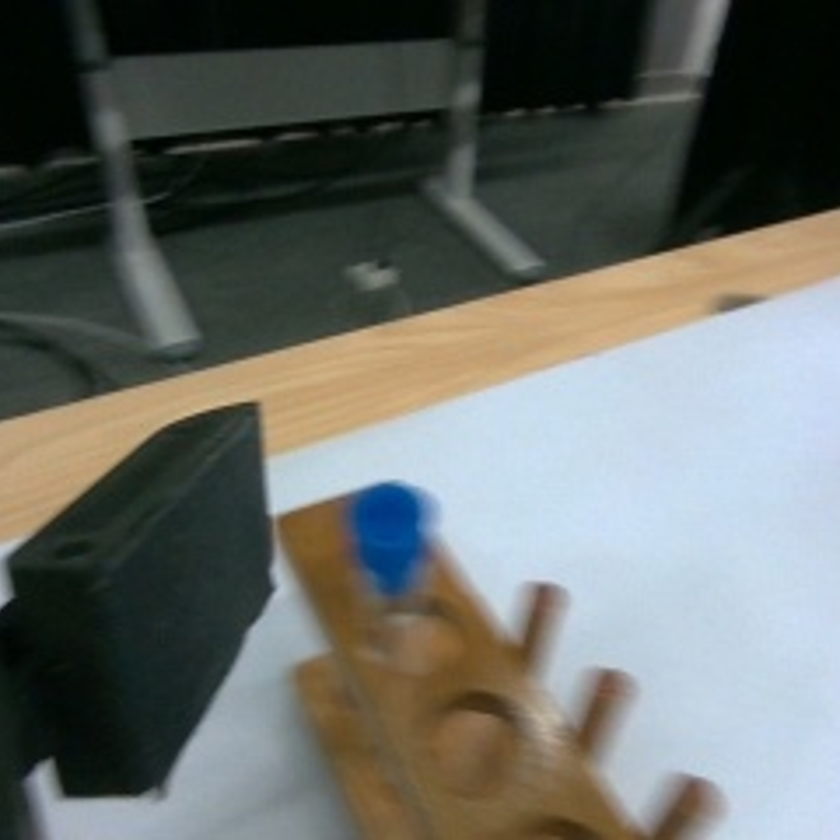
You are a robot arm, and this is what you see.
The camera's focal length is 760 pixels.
what is distance of the blue-capped tube seen at [390, 540] to the camera

About 146 mm.

The blue-capped tube seen at [390, 540] — how wide is it in reality?

About 13 mm.

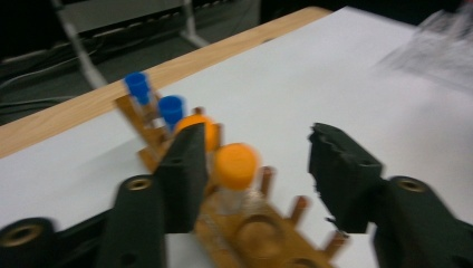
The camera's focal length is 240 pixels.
what is distance of the orange-capped tube seen at [234, 170] to the camera

About 111 mm.

The orange-capped tube seen at [234, 170] — how wide is it in reality?

About 16 mm.

